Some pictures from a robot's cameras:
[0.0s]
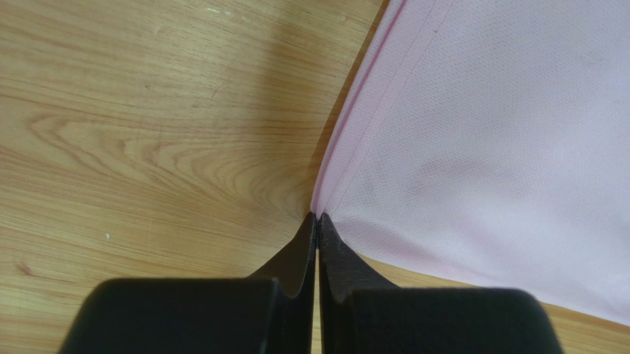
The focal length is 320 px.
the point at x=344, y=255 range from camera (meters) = 0.094
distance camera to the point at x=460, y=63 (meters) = 0.124
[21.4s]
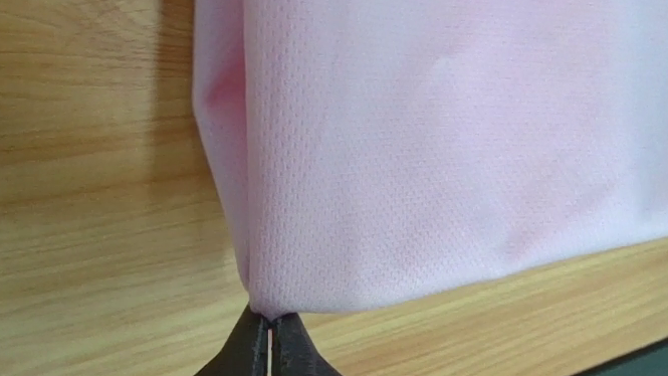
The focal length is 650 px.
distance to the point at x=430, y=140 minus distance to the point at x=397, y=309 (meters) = -0.041
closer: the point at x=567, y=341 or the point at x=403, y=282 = point at x=403, y=282
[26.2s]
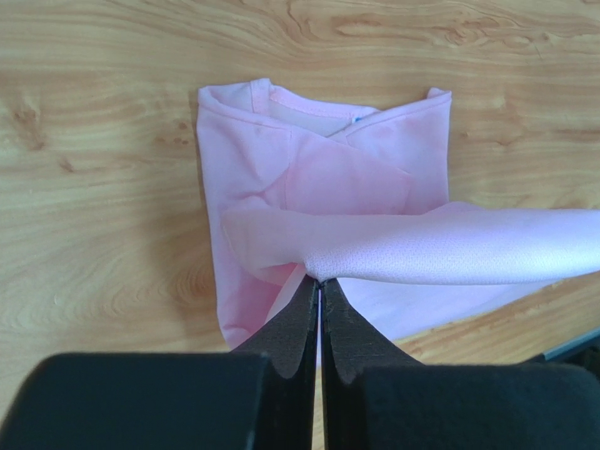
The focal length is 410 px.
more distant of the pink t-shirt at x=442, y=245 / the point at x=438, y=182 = point at x=438, y=182
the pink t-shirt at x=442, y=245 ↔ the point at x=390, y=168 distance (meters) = 0.215
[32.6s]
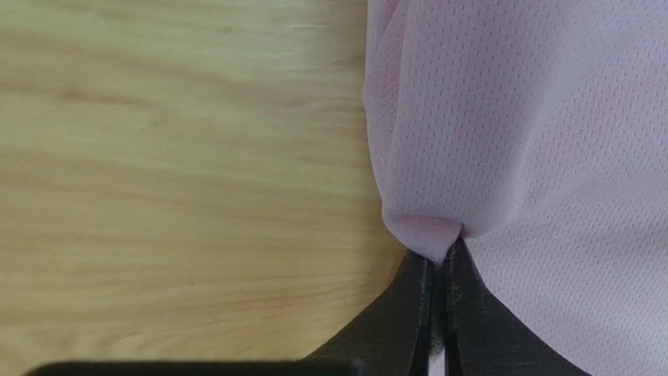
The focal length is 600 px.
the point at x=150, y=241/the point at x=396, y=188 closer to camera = point at x=396, y=188
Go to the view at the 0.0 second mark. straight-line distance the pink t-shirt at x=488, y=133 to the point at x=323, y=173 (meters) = 0.075
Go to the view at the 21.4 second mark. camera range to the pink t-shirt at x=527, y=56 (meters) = 0.171
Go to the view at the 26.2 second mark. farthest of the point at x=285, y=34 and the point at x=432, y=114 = point at x=432, y=114
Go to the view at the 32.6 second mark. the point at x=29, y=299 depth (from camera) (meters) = 0.185
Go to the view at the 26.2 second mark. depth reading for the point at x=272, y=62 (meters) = 0.320
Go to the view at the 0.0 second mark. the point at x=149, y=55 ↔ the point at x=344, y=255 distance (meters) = 0.094
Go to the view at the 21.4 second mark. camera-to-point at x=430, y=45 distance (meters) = 0.154
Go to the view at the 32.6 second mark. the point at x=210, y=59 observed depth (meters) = 0.140
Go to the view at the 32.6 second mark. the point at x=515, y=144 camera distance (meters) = 0.132
